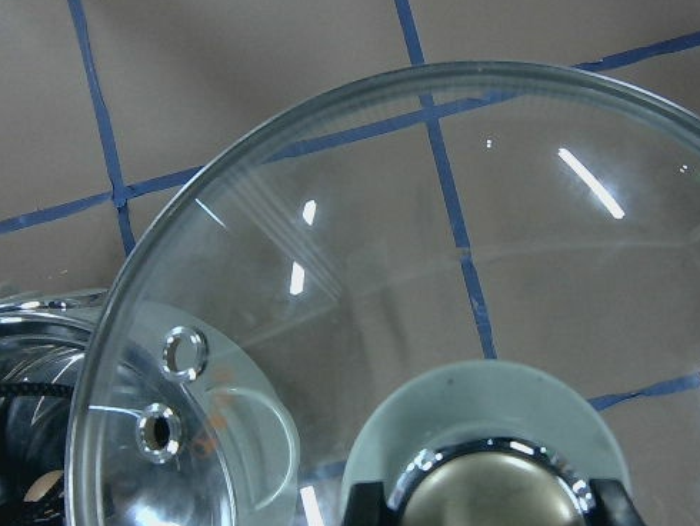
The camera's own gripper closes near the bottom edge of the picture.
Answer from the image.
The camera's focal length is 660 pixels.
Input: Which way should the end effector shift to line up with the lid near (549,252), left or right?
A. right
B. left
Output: A
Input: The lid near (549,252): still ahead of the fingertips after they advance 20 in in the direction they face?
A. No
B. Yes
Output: A
